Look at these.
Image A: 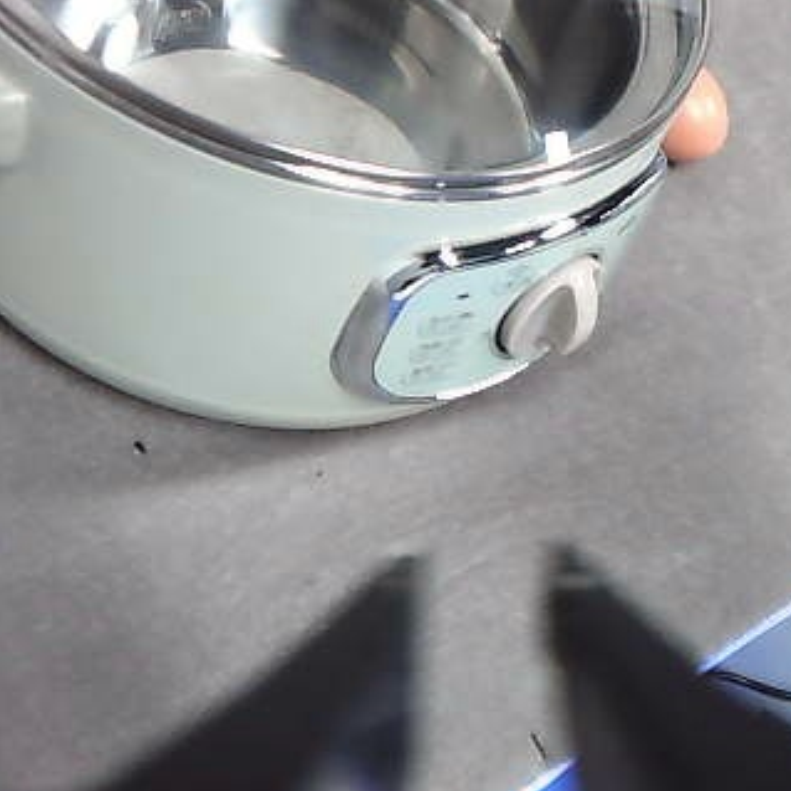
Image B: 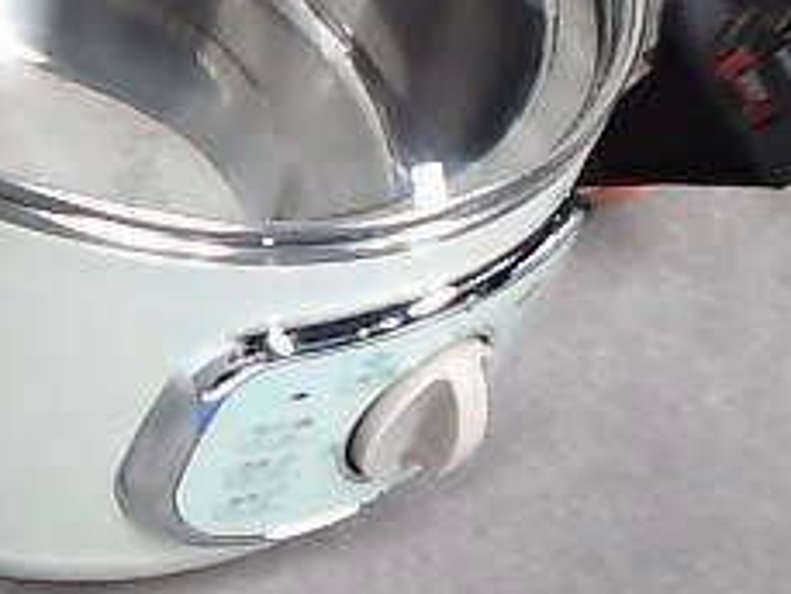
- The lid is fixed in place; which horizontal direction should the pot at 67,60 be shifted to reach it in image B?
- Right
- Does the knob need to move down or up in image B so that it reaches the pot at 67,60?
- Up
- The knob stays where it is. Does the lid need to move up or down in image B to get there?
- Down
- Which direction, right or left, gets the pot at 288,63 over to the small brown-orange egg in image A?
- Right
